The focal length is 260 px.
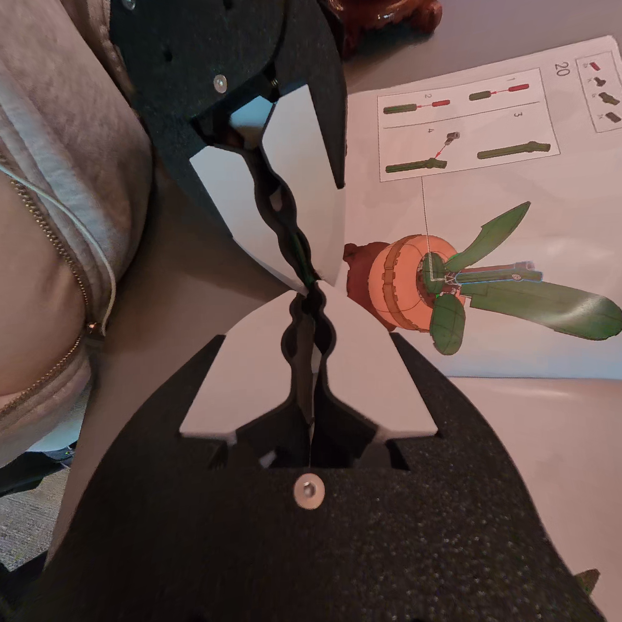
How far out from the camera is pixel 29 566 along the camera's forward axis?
0.293m

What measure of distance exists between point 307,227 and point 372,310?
5.9 centimetres

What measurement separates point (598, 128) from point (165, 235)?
11.14 inches

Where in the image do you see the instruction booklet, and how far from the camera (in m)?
(504, 208), 0.145 m

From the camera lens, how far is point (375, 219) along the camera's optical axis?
0.536ft

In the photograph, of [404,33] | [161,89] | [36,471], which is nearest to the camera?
[161,89]

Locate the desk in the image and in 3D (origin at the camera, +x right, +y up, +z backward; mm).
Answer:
(370, 74), at (44, 175, -193)

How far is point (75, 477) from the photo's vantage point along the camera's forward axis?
0.173 meters

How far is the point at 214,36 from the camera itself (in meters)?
0.098

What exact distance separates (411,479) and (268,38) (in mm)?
144

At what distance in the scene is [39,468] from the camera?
1.258 feet

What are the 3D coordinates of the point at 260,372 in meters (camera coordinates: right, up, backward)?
(-0.015, -0.019, -0.079)

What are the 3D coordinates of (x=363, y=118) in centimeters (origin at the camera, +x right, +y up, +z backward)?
(3.7, 13.6, -18.4)

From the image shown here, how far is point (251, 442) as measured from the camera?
65 millimetres

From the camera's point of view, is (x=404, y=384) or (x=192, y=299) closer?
(x=404, y=384)

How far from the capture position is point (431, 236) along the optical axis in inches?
5.99

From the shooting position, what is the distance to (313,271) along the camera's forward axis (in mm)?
145

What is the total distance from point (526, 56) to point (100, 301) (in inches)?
12.88

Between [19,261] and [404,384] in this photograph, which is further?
[19,261]
